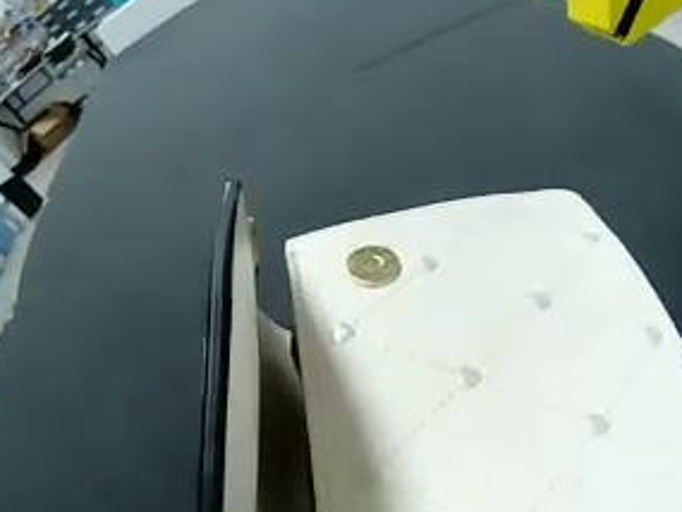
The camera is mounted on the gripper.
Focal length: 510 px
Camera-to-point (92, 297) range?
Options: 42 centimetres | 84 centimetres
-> 42 centimetres
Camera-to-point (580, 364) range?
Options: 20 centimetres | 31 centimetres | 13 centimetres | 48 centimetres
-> 13 centimetres
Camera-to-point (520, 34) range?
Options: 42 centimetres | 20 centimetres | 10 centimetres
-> 42 centimetres
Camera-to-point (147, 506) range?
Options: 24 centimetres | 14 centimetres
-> 24 centimetres
